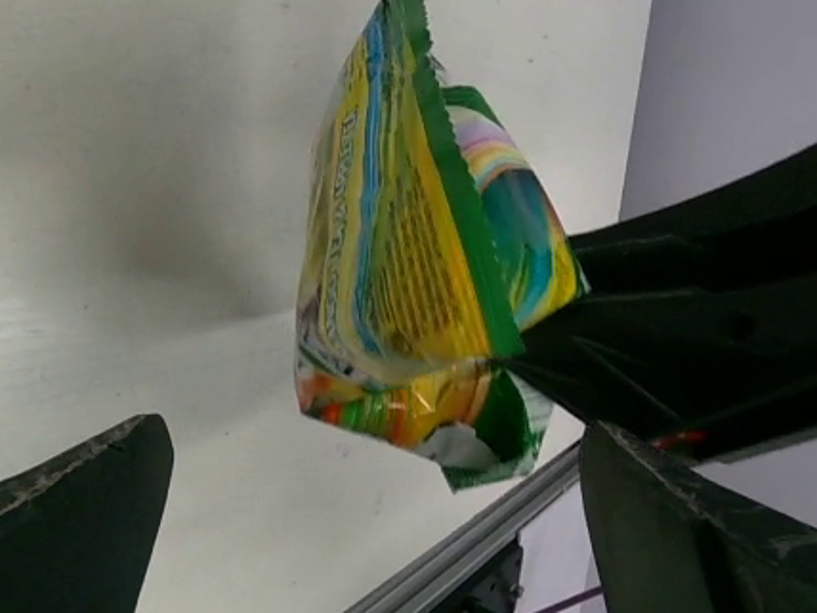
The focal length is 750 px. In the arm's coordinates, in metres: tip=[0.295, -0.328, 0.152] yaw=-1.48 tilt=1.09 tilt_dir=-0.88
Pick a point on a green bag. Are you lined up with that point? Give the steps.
Green bag: pixel (413, 247)
Spot straight below the gripper: (2, 322)
Offset right in the picture ~ 0.011 m
Offset up in the picture ~ 0.036 m
Picture right, in the arm's axes = (cos(yaw), sin(yaw)) = (cos(-1.48), sin(-1.48)) = (0.091, -0.996)
Picture up, in the arm's axes = (-sin(yaw), cos(yaw)) = (0.996, 0.091)
Move = offset right * picture right + offset up * picture up = 0.011 * (0.091, -0.996) + 0.036 * (0.996, 0.091) = (0.037, -0.008) m
Goal = tip + move = (0.295, -0.328) + (0.037, -0.008) = (0.332, -0.336) m
Distance to move = sqrt(0.037**2 + (-0.008)**2) = 0.038 m
Lined up (within 0.02 m)? 0.038 >= 0.02, so no
